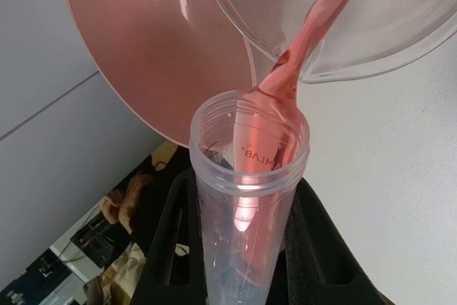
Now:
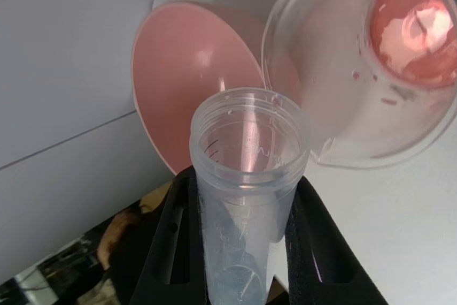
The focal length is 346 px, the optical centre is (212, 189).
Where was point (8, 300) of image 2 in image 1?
[53, 274]
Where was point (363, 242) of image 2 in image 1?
[382, 165]
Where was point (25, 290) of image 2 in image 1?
[66, 262]
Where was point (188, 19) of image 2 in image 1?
out of view
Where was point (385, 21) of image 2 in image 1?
out of view
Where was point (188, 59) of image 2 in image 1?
out of view
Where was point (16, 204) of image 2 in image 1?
[9, 188]
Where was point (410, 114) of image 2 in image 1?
out of view
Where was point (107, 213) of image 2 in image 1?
[114, 178]
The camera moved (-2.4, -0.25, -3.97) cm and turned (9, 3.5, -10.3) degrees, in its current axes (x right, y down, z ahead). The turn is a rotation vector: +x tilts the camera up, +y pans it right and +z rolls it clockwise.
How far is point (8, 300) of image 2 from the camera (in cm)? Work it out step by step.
In image 1: (53, 274)
Lens distortion: small
With the camera's turn undone = (53, 274) rotated by (-9, -3.5, 10.3) degrees = (-1, 303)
Parallax in x = -1 − 8 = -9 px, too small to triangulate
Depth by eye ≈ 244.0 cm
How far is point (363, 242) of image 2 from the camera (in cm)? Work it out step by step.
In image 1: (382, 165)
Lens distortion: small
With the camera's turn undone = (382, 165) rotated by (-9, -3.5, 10.3) degrees = (354, 247)
Parallax in x = 354 − 363 = -9 px, too small to triangulate
Depth by eye ≈ 30.3 cm
